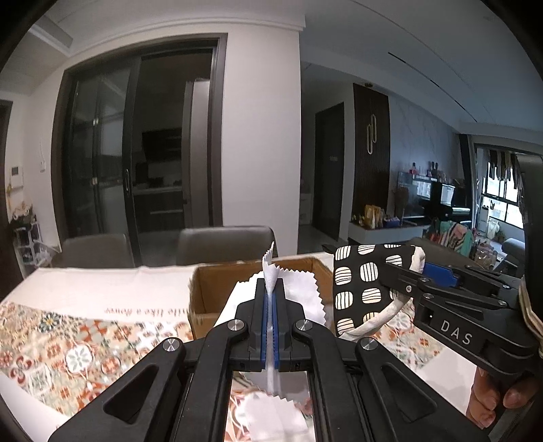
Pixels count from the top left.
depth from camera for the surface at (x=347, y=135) 250.5 centimeters.
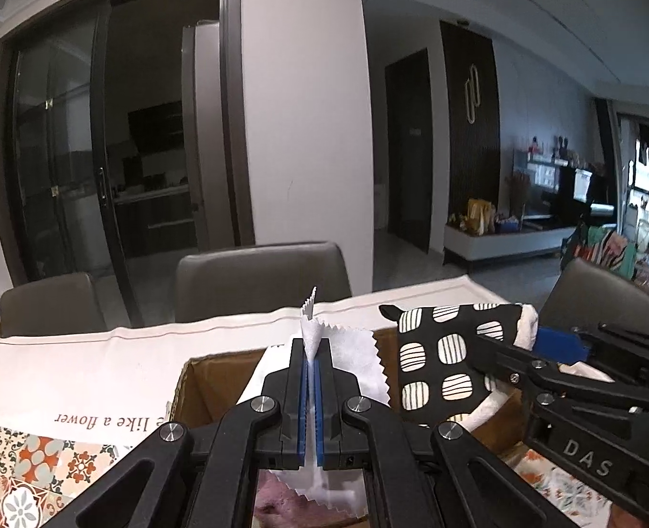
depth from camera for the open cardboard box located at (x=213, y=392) 22.0 centimeters.
